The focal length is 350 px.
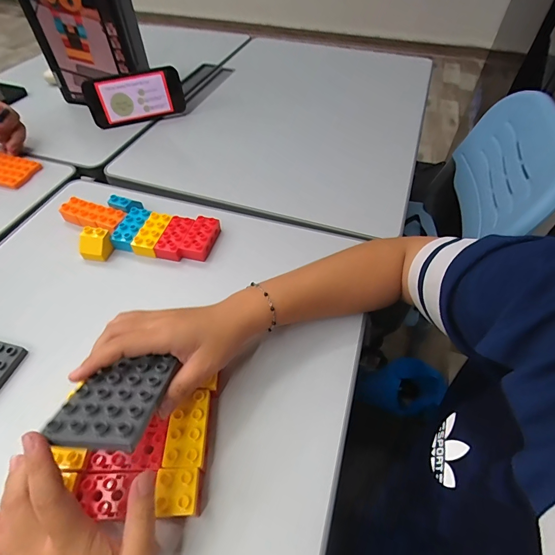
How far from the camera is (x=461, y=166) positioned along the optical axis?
0.77 metres

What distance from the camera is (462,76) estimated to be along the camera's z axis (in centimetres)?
170.9

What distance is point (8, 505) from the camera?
223 mm

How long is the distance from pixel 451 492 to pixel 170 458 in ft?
0.69

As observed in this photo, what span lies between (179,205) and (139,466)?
36.1 centimetres

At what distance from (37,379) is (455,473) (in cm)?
39.0

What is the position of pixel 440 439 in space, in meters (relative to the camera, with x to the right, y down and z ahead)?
(0.127, 0.127, 0.271)

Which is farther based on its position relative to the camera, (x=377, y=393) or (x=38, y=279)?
(x=377, y=393)

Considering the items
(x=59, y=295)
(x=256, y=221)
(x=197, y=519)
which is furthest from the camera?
(x=256, y=221)

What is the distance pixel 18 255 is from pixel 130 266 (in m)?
0.16

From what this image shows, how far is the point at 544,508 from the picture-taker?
17.9 centimetres

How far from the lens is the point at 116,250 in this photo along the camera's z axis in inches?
18.26

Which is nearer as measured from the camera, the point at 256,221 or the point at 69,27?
the point at 256,221

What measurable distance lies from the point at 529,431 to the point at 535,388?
25 millimetres

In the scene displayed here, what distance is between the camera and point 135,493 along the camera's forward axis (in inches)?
9.39

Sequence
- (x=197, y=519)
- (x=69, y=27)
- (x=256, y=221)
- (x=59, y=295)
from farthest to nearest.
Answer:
(x=69, y=27) > (x=256, y=221) > (x=59, y=295) > (x=197, y=519)

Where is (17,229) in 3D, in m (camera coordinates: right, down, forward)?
(-0.373, -0.069, 0.498)

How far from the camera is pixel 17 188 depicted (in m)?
0.54

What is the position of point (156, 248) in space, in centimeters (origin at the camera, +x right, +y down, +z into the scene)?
(-15.5, -3.8, 44.7)

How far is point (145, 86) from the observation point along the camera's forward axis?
645 mm

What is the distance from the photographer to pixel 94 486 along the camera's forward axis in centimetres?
28.1

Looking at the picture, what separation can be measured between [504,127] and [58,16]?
80.8 centimetres
